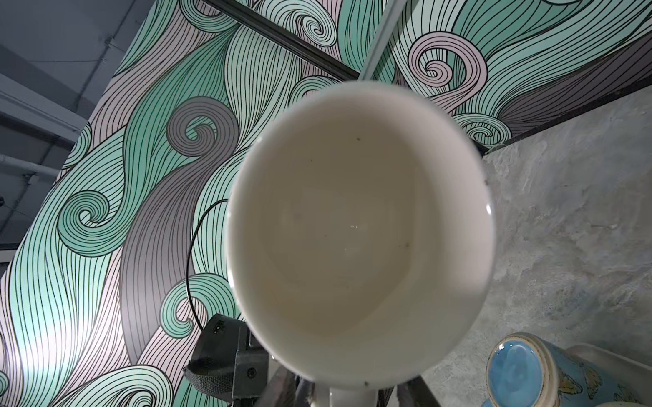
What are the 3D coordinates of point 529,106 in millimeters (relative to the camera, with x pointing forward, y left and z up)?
(586, -438, 194)

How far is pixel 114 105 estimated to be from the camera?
736 mm

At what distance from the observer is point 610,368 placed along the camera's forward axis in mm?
279

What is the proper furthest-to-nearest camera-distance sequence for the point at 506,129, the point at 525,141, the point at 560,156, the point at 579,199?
the point at 506,129 → the point at 525,141 → the point at 560,156 → the point at 579,199

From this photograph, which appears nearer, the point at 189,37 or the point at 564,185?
the point at 564,185

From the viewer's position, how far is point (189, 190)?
0.74 metres

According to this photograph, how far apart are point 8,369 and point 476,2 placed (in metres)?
1.18

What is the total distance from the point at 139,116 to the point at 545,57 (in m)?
0.88

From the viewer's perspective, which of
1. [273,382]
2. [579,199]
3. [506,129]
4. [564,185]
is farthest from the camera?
[506,129]

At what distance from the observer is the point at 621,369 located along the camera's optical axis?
0.887 feet

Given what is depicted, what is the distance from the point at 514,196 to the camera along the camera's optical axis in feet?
1.85

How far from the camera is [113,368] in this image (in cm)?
68.2

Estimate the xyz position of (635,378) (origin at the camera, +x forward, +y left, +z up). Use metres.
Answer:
(0.257, -0.315, -0.168)

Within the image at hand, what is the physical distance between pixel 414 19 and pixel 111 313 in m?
0.91

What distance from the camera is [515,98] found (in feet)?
1.93

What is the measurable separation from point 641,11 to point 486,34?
0.668 feet

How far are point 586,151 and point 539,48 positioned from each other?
7.21 inches

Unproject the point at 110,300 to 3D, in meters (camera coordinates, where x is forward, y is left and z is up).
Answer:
(0.696, 0.509, -0.219)

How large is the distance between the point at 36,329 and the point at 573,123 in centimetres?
119.9

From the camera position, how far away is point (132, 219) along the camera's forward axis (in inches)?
28.27

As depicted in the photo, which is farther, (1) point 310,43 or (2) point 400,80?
(1) point 310,43

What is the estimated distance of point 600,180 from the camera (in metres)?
0.39

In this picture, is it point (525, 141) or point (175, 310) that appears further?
point (175, 310)
